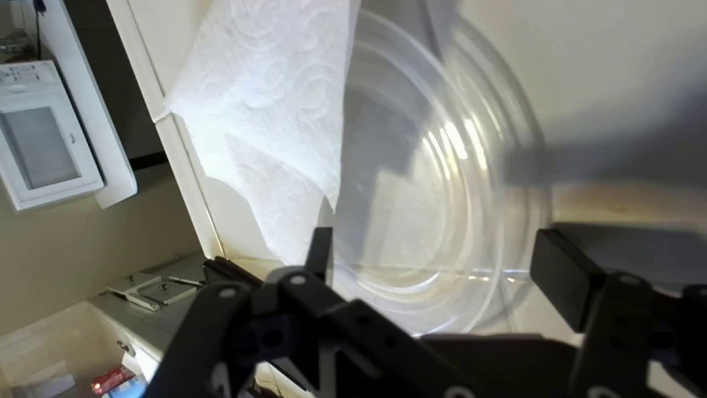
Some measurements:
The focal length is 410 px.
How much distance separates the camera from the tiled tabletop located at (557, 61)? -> 140 mm
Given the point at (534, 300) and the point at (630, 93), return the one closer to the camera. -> the point at (630, 93)
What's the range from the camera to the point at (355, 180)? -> 238 mm
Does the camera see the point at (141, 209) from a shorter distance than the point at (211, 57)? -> no
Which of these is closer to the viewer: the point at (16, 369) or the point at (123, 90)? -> the point at (16, 369)
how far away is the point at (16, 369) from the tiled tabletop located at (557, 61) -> 2455 mm
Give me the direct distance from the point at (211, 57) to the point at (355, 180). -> 104 mm
